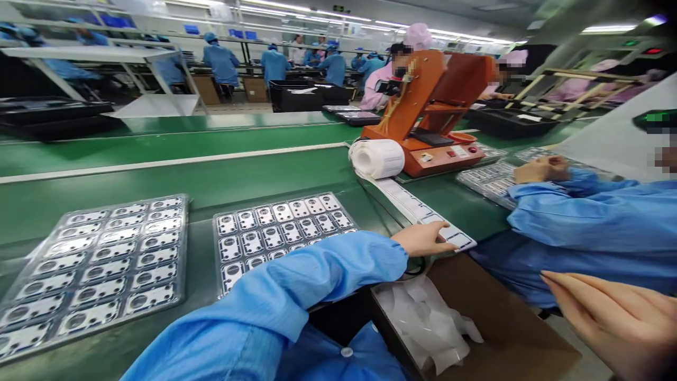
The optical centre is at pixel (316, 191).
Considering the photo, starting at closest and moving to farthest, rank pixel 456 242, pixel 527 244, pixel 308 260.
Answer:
pixel 308 260 < pixel 456 242 < pixel 527 244

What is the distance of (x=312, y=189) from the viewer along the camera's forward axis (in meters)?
0.538

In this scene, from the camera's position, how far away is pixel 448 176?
627 millimetres

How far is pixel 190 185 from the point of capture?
724mm

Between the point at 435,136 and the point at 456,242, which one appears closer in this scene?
the point at 456,242

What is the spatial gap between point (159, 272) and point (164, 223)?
0.139 m

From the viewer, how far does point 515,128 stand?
4.696 feet

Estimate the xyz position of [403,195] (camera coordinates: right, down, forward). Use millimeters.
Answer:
(270, 16, 524)

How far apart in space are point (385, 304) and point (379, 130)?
904 mm

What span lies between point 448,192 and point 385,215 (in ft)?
0.988

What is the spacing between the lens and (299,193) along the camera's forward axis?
50.6cm

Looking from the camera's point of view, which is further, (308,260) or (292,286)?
(308,260)

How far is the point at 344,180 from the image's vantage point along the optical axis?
600 mm

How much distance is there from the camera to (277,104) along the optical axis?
1987mm

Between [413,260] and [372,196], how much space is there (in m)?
0.243

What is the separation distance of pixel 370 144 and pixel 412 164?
0.551 feet

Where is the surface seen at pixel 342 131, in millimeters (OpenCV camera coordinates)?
(162, -508, 1072)

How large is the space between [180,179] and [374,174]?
0.798 m

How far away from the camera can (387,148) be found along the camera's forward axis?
0.510 m

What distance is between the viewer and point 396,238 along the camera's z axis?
30.5 centimetres

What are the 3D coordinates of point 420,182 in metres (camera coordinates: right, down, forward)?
(0.373, -0.044, 0.605)

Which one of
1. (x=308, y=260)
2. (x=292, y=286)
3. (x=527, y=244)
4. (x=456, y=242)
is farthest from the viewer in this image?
(x=527, y=244)

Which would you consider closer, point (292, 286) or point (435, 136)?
point (292, 286)
